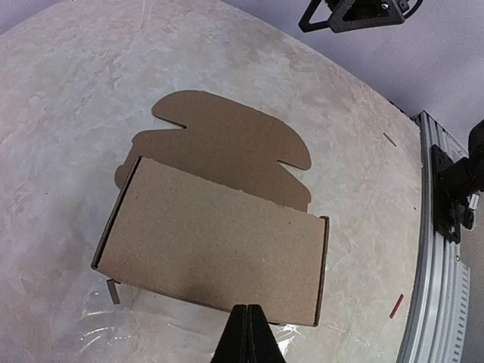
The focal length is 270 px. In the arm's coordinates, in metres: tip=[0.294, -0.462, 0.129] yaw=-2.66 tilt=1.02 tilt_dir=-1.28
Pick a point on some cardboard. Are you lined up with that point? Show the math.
Cardboard: pixel (187, 237)
Spot straight below the gripper: (201, 319)
Error right in the picture ≈ -0.023 m
Error up in the picture ≈ 0.034 m
Picture right, in the arm's axes = (cos(yaw), sin(yaw)) = (cos(-2.66), sin(-2.66)) = (-0.886, -0.463)
Picture up, in the arm's axes = (-sin(yaw), cos(yaw)) = (0.463, -0.886)
Move = error right · picture right + error up · picture up = -0.023 · (-0.886, -0.463) + 0.034 · (0.463, -0.886) = (0.036, -0.019) m
New position = tip + move = (0.294, -0.462) + (0.036, -0.019) = (0.330, -0.481) m
Length of the move = √(0.036² + (-0.019)²) = 0.041 m
Lined up (within 0.02 m)? 0.041 ≥ 0.02, so no
